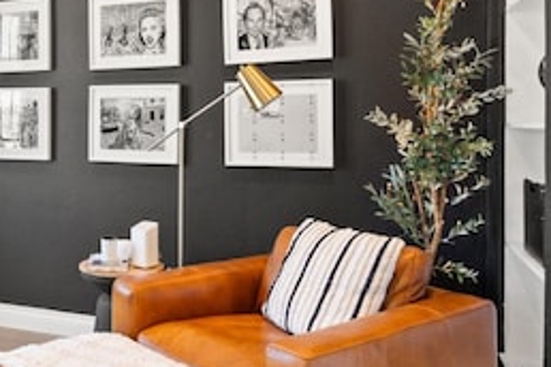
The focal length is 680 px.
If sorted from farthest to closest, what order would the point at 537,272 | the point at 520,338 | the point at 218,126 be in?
1. the point at 218,126
2. the point at 520,338
3. the point at 537,272

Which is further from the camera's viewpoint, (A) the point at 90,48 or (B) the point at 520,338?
(A) the point at 90,48

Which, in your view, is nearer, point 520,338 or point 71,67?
point 520,338

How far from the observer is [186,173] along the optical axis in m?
3.57

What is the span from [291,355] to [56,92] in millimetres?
2356

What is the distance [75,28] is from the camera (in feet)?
11.9

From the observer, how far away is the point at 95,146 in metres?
3.64

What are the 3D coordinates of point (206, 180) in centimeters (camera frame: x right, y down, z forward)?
(-37, -2, 355)

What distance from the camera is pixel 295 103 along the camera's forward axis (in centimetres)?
336

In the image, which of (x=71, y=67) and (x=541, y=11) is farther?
(x=71, y=67)

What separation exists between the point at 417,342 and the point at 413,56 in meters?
1.43

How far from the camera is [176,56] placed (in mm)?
3481

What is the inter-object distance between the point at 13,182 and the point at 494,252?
8.24 ft

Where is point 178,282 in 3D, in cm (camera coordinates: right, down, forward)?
(-39, 38, 266)

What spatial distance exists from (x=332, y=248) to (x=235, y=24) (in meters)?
1.34

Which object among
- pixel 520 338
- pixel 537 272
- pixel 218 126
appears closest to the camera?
pixel 537 272

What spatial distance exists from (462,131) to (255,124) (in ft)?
3.07

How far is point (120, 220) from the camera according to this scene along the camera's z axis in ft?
12.1

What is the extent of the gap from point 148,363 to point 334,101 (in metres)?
1.69

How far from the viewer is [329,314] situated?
245 cm

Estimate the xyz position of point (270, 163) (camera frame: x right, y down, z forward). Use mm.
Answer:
(-42, -106, 3421)

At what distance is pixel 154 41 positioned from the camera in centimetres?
351

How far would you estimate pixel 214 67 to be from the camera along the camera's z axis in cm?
347
